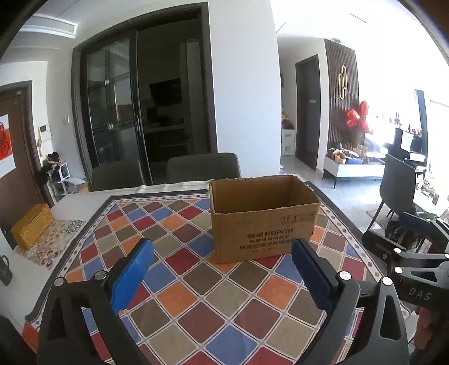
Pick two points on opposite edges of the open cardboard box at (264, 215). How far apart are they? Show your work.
True span ≈ 20.4 cm
Edge pixels: (262, 176), (268, 257)
Span in pixels = √((268 − 262)² + (257 − 176)²) = 81 px
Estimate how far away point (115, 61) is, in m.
1.110
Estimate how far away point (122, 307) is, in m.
0.063
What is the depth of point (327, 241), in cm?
40.6
